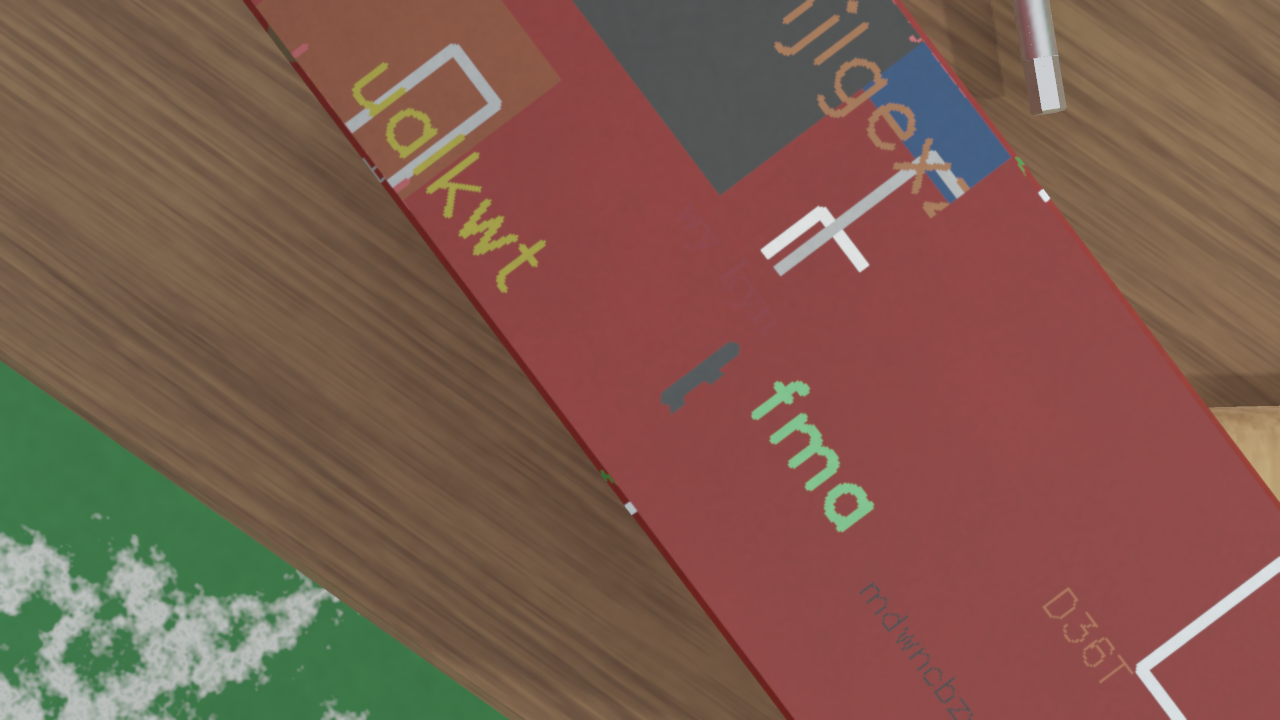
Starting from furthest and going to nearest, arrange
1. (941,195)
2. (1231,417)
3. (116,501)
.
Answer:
(116,501) → (1231,417) → (941,195)

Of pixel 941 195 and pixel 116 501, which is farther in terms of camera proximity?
pixel 116 501

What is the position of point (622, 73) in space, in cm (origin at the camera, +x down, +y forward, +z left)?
(-3.2, 31.5, 0.2)

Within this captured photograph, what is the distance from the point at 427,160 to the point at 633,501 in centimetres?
4.5

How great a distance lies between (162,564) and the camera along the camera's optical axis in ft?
3.79

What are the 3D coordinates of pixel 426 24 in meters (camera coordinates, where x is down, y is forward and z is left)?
(-0.038, 0.315, 0.024)

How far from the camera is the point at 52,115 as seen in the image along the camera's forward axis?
0.52m

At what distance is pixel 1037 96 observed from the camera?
0.51 metres

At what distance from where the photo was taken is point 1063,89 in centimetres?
50.8

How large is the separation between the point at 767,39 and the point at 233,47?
0.23 meters

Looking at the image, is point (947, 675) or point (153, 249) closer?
point (947, 675)

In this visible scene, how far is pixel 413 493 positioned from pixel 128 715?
66.9 centimetres

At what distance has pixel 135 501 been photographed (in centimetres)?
115.4

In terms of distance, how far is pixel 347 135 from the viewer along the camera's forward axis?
315 millimetres

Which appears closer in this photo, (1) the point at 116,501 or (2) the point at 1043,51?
(2) the point at 1043,51

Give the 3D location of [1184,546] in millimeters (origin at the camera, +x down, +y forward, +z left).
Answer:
(21, 315, -62)

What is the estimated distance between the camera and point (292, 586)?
1154mm

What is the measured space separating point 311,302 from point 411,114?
0.21 metres

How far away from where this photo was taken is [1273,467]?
49.4cm

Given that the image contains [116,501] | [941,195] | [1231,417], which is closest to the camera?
[941,195]

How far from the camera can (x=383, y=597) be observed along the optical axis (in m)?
0.52

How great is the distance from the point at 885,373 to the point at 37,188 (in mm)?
250

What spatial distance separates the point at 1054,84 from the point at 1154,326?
0.05 metres
